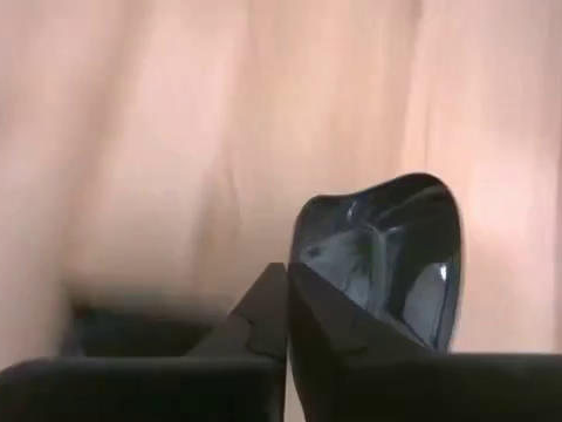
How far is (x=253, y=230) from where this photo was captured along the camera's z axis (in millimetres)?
165

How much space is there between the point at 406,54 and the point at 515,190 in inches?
3.87

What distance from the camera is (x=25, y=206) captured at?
134 millimetres

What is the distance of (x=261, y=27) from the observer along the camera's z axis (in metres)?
0.17

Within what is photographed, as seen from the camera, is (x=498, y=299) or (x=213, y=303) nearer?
(x=213, y=303)

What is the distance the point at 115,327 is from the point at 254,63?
127 mm

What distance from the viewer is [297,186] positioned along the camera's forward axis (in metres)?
0.17

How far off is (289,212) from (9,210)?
0.11 m

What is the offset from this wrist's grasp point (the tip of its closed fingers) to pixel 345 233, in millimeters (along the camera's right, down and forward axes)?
(20, -12, 22)

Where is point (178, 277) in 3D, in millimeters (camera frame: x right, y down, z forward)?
(-42, 27, 152)

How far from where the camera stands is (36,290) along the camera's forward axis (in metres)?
0.13

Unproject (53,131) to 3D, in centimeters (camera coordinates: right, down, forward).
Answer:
(-8.8, -3.0, 13.9)

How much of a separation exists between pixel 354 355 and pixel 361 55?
0.17m

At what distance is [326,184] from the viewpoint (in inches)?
7.08

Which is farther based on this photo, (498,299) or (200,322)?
(498,299)

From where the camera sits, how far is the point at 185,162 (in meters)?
0.16

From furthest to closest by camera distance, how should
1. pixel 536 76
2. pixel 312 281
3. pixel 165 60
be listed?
pixel 536 76 → pixel 165 60 → pixel 312 281

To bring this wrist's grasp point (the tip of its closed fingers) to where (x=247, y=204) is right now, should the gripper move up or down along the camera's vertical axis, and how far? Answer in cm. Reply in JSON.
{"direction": "up", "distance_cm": 2.2}

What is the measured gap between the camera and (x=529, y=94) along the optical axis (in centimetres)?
23.5

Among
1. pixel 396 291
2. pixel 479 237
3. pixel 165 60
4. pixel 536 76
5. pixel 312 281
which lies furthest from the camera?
pixel 536 76

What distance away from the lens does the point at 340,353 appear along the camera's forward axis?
62 mm

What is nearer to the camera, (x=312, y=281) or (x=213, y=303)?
(x=312, y=281)

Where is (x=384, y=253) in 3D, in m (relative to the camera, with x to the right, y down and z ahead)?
(0.036, 0.015, 0.136)

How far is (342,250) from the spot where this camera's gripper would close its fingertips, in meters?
0.03

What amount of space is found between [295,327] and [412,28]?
18.4 centimetres

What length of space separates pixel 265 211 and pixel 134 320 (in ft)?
0.23

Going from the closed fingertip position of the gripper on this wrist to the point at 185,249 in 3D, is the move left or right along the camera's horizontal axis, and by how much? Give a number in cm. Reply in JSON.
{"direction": "left", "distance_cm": 4.1}
